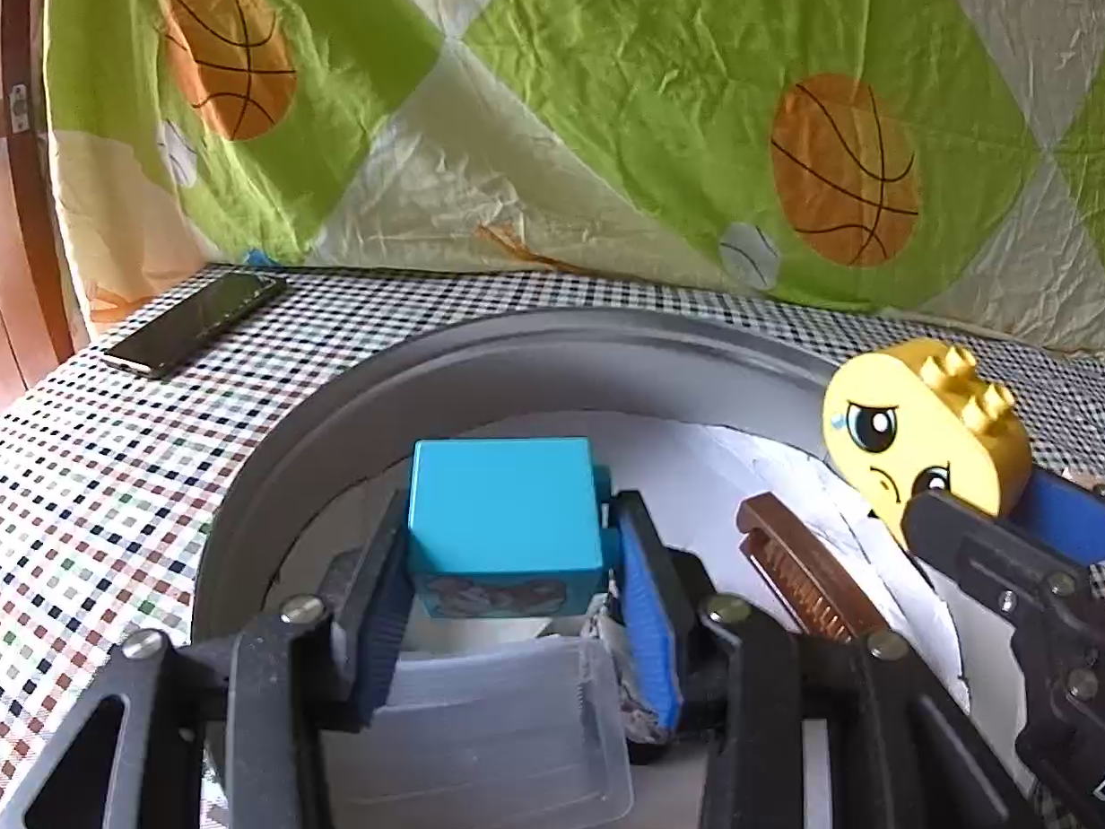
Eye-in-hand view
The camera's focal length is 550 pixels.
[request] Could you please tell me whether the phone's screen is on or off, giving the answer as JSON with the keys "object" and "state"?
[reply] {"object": "phone", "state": "screen off"}
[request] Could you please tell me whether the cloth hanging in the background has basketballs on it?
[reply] Yes, the hanging cloth is printed with orange basketballs.
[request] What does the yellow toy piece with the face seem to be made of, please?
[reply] Hard plastic
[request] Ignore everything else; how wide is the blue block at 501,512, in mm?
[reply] 39 mm
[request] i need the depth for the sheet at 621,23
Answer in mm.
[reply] 329 mm
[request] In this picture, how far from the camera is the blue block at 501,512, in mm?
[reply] 106 mm
